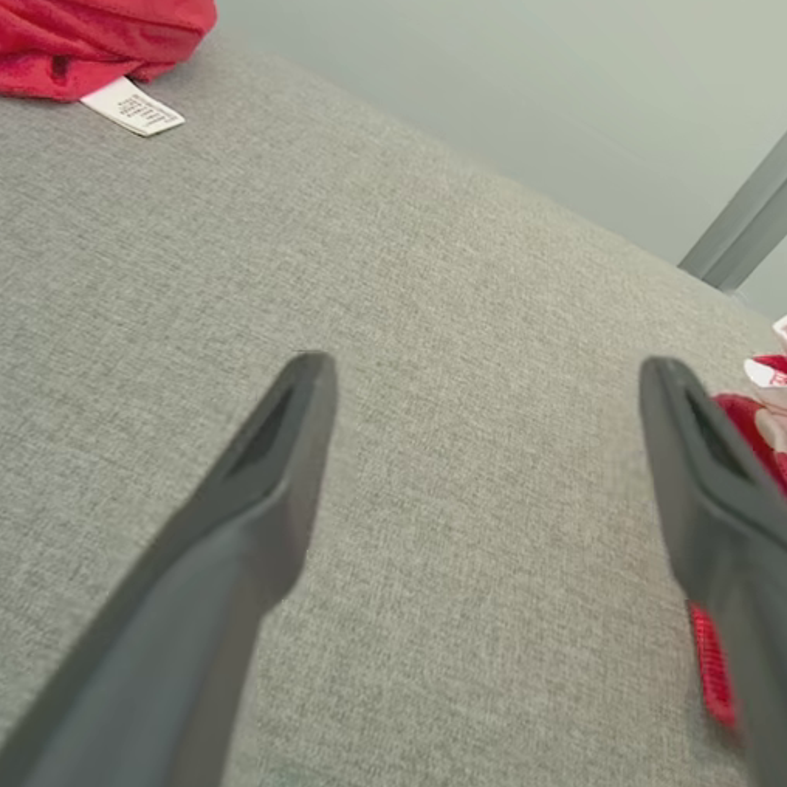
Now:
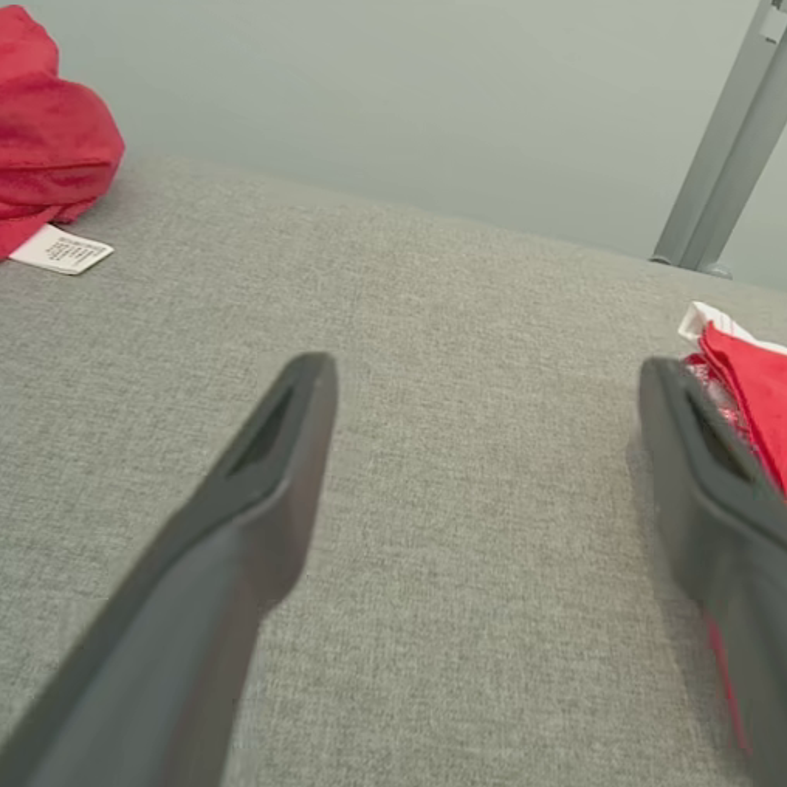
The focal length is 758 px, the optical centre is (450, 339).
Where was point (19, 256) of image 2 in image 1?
[90, 101]
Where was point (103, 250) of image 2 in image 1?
[174, 118]
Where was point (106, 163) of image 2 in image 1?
[196, 30]
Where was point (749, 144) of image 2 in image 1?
out of view
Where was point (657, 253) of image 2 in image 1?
[683, 266]
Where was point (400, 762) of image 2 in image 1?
[389, 703]
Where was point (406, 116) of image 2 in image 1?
[478, 65]
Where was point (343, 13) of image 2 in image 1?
out of view
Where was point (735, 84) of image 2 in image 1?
out of view
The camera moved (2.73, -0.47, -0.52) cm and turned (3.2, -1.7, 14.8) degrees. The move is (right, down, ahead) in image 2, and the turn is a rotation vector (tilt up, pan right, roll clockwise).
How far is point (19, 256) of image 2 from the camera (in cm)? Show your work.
Same point in image 1: (90, 101)
Lens distortion: small
With the camera's turn undone = (90, 101) rotated by (-3.2, 1.7, -14.8) degrees = (79, 243)
Disparity in x = 79 − 19 = 60 px
Pixels from centre = 79 − 450 = -371 px
Depth = (focal length × move right − pixels from centre × move ahead) / disparity = (758 × 2.73 − (-371) × (-0.52)) / 60 = (2069.34 − 192.92) / 60 = 1876.42 / 60 = 31.3 cm
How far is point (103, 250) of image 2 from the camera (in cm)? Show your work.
Same point in image 1: (174, 118)
Lens distortion: small
With the camera's turn undone = (174, 118) rotated by (-3.2, 1.7, -14.8) degrees = (161, 238)
Disparity in x = 161 − 103 = 58 px
Pixels from centre = 161 − 450 = -289 px
Depth = (focal length × move right − pixels from centre × move ahead) / disparity = (758 × 2.73 − (-289) × (-0.52)) / 58 = (2069.34 − 150.28) / 58 = 1919.06 / 58 = 33.1 cm
